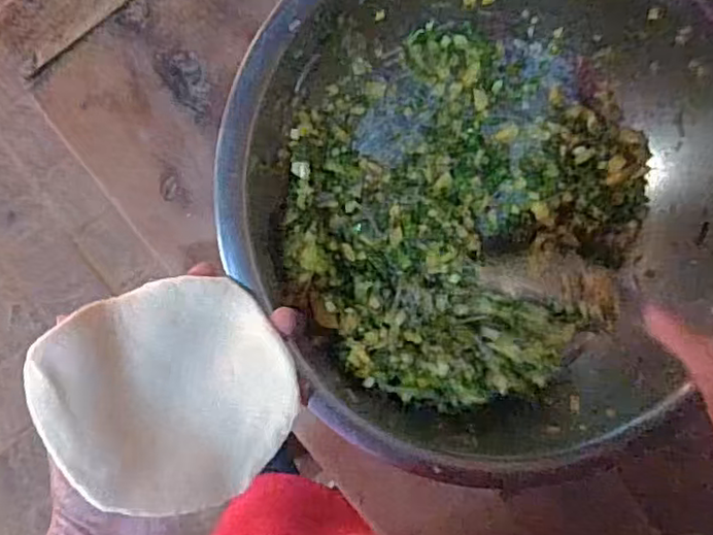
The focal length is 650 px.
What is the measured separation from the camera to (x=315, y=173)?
451 millimetres

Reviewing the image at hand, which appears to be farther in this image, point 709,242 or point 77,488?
point 709,242

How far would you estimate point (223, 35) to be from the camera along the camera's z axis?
462 mm

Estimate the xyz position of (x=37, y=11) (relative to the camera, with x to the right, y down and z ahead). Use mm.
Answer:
(-222, -177, 446)

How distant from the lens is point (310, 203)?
443 millimetres

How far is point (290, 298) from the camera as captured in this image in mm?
418

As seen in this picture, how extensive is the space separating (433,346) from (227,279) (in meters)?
0.147

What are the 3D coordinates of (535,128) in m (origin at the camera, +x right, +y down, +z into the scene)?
(0.130, -0.101, 0.480)

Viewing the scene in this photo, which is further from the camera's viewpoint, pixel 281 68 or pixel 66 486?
pixel 281 68

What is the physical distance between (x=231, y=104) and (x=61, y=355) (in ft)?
0.532

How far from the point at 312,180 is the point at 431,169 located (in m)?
0.086

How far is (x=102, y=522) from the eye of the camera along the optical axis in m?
0.313

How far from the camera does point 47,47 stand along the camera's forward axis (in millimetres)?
450

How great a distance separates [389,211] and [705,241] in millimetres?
211

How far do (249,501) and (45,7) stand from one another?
0.532 metres

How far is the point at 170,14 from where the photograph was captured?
45.5cm

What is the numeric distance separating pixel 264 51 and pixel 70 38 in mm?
177

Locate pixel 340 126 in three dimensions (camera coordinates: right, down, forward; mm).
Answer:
(-12, -100, 463)

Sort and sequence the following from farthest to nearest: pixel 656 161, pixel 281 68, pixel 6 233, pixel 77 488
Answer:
1. pixel 6 233
2. pixel 656 161
3. pixel 281 68
4. pixel 77 488

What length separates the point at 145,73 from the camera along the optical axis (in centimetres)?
45.7

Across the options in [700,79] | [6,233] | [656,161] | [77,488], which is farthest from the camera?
[6,233]

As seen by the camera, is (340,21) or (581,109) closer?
(340,21)

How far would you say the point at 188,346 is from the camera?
356 millimetres
